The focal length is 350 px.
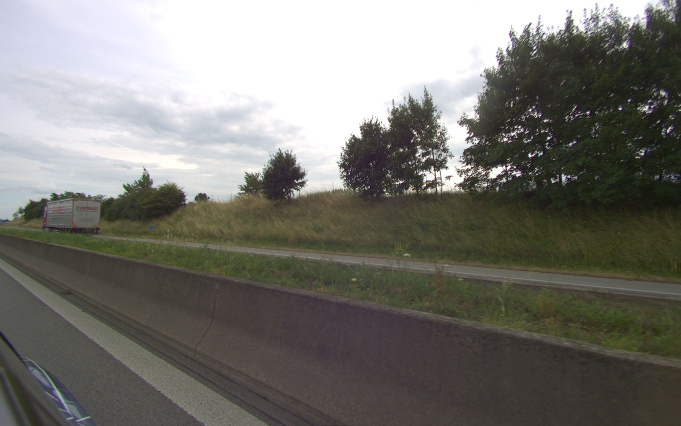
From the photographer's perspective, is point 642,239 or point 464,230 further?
point 464,230

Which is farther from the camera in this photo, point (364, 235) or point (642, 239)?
point (364, 235)

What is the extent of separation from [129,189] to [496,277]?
72.9 meters

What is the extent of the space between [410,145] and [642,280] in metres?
16.3

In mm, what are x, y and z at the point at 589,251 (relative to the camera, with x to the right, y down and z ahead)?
(11101, 1691, 15468)

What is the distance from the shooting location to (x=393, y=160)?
83.3 ft

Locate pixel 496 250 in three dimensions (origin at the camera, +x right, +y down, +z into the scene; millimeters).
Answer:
(8147, 1893, 17906)

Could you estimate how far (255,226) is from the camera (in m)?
34.5

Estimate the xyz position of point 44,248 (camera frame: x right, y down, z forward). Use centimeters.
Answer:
(-838, 103, 1020)

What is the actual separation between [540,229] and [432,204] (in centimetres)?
795

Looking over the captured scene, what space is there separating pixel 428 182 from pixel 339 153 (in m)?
7.27

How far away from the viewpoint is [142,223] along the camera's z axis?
181 feet

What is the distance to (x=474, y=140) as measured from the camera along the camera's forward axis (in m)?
23.0

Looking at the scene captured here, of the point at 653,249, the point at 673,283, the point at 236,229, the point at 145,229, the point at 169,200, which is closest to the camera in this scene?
the point at 673,283

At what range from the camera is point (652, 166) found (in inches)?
610

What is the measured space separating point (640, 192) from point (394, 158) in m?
14.1

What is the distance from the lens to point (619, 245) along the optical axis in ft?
49.5

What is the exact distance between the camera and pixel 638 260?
46.2 feet

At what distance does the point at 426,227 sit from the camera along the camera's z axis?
73.5 feet

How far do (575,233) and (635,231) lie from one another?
221 centimetres

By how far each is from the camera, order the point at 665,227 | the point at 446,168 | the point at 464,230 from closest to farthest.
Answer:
the point at 665,227, the point at 464,230, the point at 446,168

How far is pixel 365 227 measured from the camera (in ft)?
83.5

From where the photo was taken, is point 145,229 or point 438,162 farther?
point 145,229
